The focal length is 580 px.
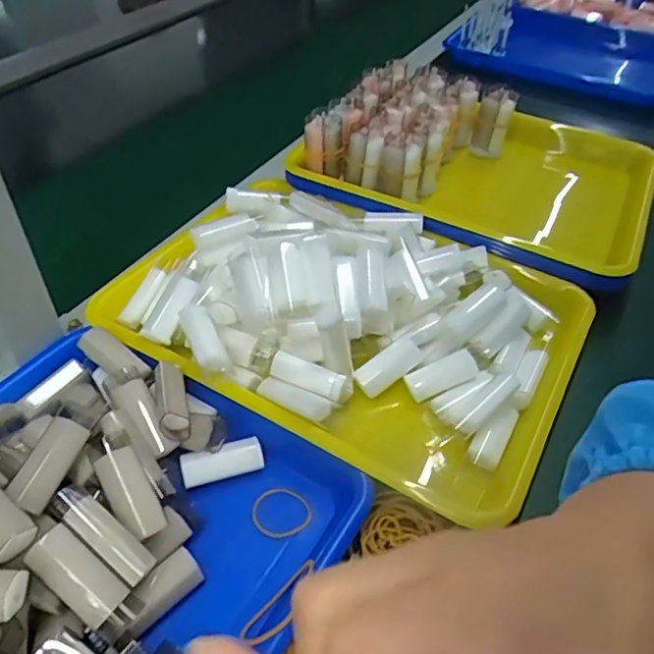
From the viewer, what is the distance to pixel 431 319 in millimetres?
438

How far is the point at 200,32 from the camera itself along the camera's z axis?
235.2 cm

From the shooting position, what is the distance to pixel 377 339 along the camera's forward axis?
41.9cm

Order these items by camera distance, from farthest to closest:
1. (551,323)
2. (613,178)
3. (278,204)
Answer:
(613,178), (278,204), (551,323)

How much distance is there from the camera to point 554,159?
66.6cm

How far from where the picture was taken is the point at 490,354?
0.429 m

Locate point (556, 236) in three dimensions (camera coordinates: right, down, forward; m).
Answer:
(0.311, -0.123, 0.786)

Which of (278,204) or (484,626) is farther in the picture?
(278,204)

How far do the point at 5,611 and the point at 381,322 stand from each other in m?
0.271

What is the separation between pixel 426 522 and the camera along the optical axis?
13.90 inches

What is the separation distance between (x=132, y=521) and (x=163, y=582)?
1.39 inches

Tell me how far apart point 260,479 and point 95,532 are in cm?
10.4

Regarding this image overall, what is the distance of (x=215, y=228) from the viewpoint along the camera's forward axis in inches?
18.03

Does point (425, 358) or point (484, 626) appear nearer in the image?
point (484, 626)

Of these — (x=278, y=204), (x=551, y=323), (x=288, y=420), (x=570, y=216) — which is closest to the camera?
(x=288, y=420)

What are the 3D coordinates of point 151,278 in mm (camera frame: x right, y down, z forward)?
(-137, -38, 454)

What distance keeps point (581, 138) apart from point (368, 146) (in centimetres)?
26.9

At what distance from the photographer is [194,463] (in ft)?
1.155

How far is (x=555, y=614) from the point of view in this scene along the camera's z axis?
17.1 cm

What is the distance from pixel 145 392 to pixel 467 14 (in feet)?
2.767

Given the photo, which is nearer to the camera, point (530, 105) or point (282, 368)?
point (282, 368)

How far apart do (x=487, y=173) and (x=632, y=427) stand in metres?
0.466

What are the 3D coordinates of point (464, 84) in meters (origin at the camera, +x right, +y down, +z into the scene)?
(0.142, -0.250, 0.598)
